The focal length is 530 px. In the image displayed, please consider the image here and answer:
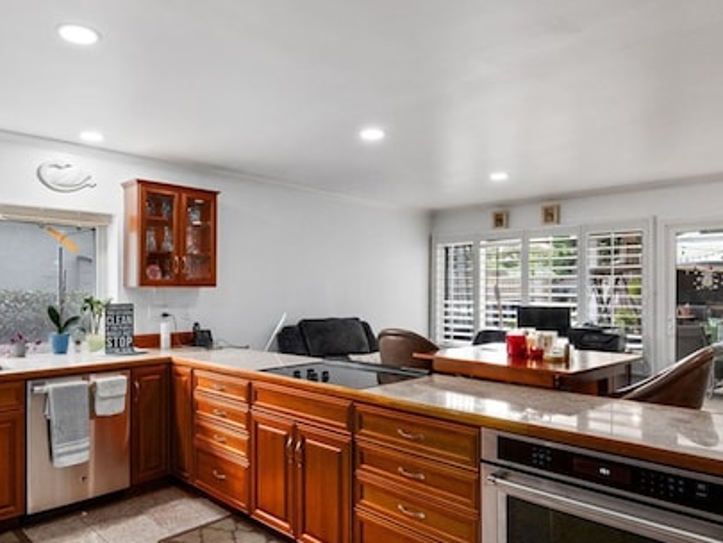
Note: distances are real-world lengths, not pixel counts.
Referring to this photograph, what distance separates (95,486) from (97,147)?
2382 millimetres

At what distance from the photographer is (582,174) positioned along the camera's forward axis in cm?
516

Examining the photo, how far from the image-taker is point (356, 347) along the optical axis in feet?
18.4

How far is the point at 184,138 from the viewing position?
3620 mm

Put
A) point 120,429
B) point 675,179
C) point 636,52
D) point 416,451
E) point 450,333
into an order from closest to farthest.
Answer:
point 416,451
point 636,52
point 120,429
point 675,179
point 450,333

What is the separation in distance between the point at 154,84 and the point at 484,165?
9.42 ft

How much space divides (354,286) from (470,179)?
1.72 meters

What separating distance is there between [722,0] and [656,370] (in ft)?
14.1

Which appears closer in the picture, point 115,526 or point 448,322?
point 115,526

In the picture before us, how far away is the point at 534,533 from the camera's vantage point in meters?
1.79

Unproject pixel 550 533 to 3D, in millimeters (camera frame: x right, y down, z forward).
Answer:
(604, 853, 1761)

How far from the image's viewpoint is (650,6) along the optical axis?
2182mm

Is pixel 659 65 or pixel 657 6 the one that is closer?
pixel 657 6

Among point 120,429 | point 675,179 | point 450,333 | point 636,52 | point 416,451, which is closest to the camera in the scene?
point 416,451

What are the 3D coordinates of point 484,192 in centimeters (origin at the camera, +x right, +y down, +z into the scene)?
(127, -83, 593)

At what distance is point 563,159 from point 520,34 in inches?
95.3

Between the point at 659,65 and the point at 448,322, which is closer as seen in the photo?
the point at 659,65

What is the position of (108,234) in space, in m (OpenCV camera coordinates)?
(-1.96, -0.28, 3.91)

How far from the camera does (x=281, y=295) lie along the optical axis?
16.9 ft

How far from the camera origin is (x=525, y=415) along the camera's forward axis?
6.38 feet

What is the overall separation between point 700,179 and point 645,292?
3.74ft

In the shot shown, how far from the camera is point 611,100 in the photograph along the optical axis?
127 inches

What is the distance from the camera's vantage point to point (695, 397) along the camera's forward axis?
97.3 inches
